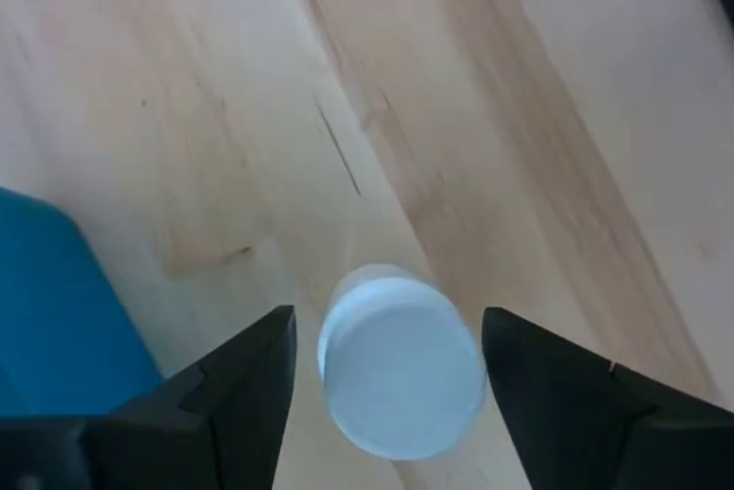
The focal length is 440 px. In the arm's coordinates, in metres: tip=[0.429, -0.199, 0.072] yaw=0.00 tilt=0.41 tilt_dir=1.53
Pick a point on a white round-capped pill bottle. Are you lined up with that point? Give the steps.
White round-capped pill bottle: at (398, 361)
Going straight down, the gripper lands at: (392, 326)
Error right in the image ≈ 0.000 m
Error up in the image ≈ -0.006 m
Image right, in the arm's axes = (cos(yaw), sin(yaw)) = (cos(0.00), sin(0.00)) = (1.000, 0.000)
Image up, in the arm's axes = (-sin(yaw), cos(yaw)) = (0.000, 1.000)
Move = error right × image right + error up × image up = 0.000 × (1.000, 0.000) + (-0.006) × (0.000, 1.000) = (0.000, -0.006) m
Goal = tip + move = (0.429, -0.199) + (0.000, -0.006) = (0.429, -0.205) m
Distance to move = √(0.000² + (-0.006)²) = 0.006 m
Lined up (within 0.02 m)? 0.006 < 0.02, so yes
